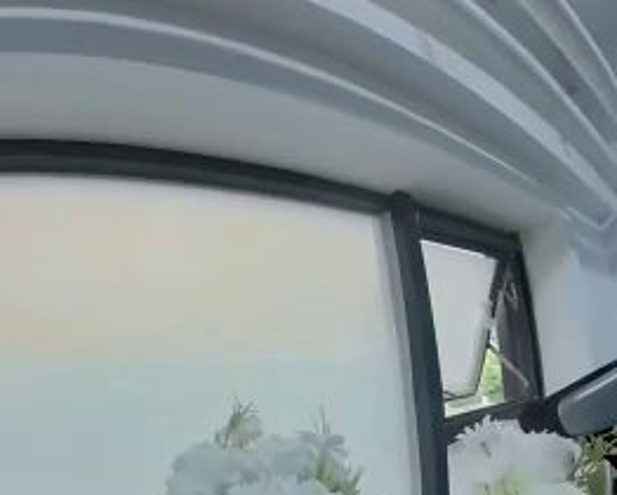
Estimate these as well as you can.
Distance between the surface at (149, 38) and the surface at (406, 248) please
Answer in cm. 98.3
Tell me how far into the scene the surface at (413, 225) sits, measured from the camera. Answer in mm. 1331
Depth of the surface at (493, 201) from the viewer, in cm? 143.7
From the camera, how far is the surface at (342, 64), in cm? 101.3
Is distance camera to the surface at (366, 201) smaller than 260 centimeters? Yes
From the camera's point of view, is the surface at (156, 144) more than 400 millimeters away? Yes
